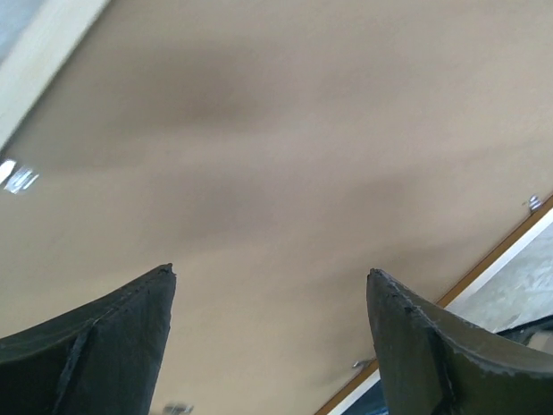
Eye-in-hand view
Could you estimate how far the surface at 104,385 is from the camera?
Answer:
9.0 centimeters
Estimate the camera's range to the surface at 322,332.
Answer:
30.9 centimeters
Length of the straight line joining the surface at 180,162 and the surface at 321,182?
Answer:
8.4 centimeters
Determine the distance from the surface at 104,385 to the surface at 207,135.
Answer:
13.5 centimeters
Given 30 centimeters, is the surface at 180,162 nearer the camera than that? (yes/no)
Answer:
yes
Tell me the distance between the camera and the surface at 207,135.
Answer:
20.0 centimeters
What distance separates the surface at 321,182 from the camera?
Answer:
23.4 centimeters
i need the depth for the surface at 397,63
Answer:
21.0 centimeters
